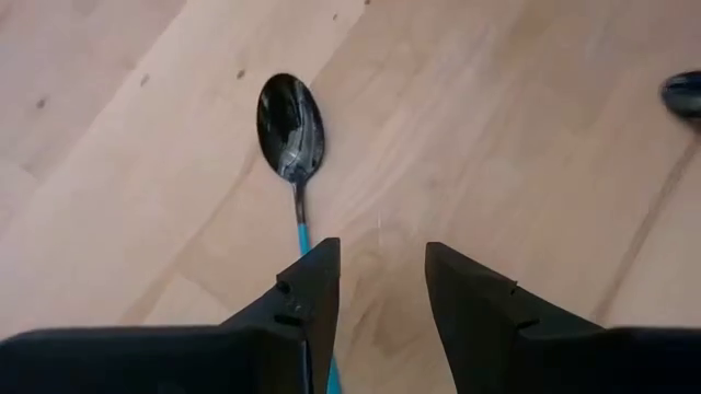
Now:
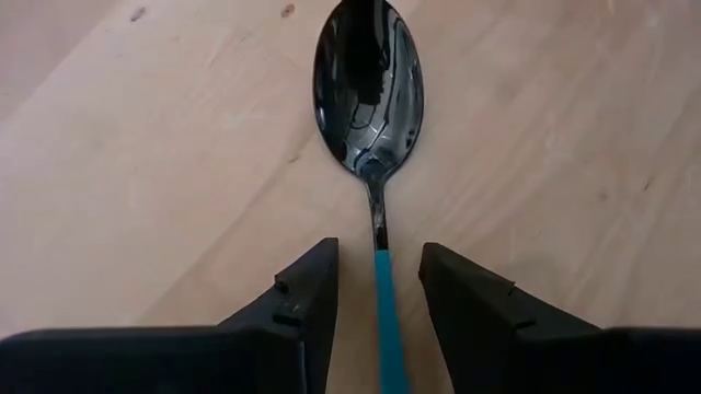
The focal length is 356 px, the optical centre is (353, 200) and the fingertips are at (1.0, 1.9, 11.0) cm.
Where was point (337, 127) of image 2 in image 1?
[272, 154]
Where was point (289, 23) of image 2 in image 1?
[242, 83]
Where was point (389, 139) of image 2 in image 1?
[301, 160]
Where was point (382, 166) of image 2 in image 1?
[302, 175]
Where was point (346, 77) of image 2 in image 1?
[275, 130]
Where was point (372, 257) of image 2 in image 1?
[297, 233]
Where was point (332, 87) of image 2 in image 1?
[267, 134]
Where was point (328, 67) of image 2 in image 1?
[264, 125]
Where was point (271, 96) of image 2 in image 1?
[232, 131]
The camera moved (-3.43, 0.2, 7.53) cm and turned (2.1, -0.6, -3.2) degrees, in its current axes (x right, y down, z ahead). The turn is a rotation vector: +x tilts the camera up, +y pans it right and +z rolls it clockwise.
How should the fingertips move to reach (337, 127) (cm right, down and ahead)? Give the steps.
In image 1: (272, 154)
Lens distortion: small
Corrected for the turn = (272, 154) rotated by (-2.1, 0.6, 3.2) degrees = (279, 163)
Shift in x = 279 - 337 = -58 px
Pixels from centre = 279 - 353 = -74 px
Depth = (focal length * move right - pixels from centre * move ahead) / shift = (356 * (-3.43) - (-74) * 7.53) / (-58) = (-1221.08 - (-557.22)) / (-58) = -663.86 / (-58) = 11.4 cm
Right of the camera = (x - centre x) * depth / focal length = (337 - 353) * 11.4 / 356 = -0.5 cm
Down from the camera = (y - centre y) * depth / focal length = (127 - 200) * 11.4 / 356 = -2.3 cm
Offset = (right, down, depth) - fingertips = (-0.5, -2.3, 11.4) - (1.0, 1.9, 11.0) = (-1.5, -4.2, 0.4) cm
Is that point where the fingertips would close? no
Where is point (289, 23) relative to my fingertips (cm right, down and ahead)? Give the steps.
In image 1: (242, 83)
Lens distortion: small
Corrected for the turn = (242, 83) rotated by (-2.1, 0.6, 3.2) degrees = (254, 92)
Shift in y = 92 - 23 = 69 px
Pixels from centre = 92 - 200 = -108 px
Depth = (focal length * move down - pixels from centre * move ahead) / shift = (356 * 0.2 - (-108) * 7.53) / 69 = (71.2 - (-813.24)) / 69 = 884.44 / 69 = 12.8 cm
Right of the camera = (x - centre x) * depth / focal length = (289 - 353) * 12.8 / 356 = -2.3 cm
Down from the camera = (y - centre y) * depth / focal length = (23 - 200) * 12.8 / 356 = -6.4 cm
Offset = (right, down, depth) - fingertips = (-2.3, -6.4, 12.8) - (1.0, 1.9, 11.0) = (-3.3, -8.3, 1.8) cm
Is that point where the fingertips would close? no
